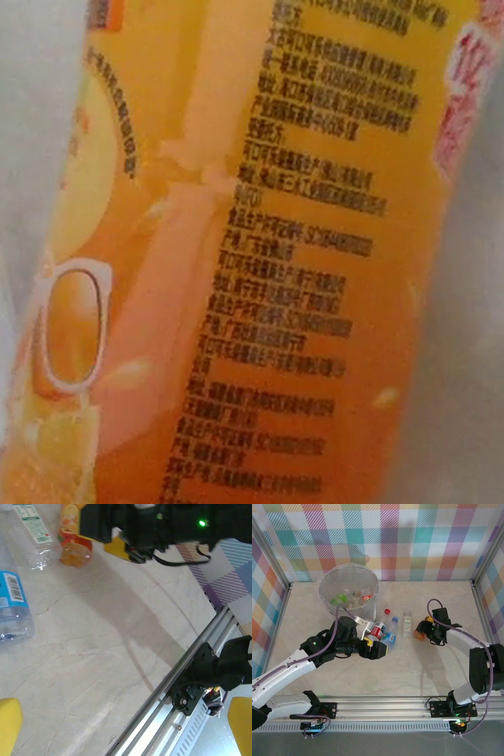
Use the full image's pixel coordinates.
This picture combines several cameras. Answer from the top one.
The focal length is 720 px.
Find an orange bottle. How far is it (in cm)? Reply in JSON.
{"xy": [273, 289], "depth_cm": 8.4}
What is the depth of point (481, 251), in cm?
12.7
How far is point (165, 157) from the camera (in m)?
0.082
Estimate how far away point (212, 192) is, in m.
0.081
